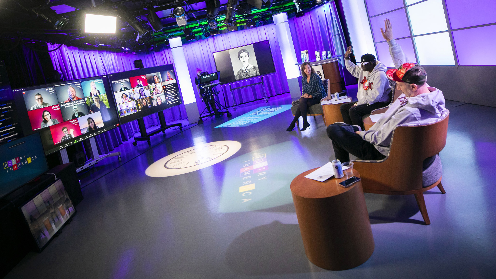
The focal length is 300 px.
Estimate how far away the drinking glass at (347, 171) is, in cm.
199.0
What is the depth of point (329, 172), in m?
2.127
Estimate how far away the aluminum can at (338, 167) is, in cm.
197.4
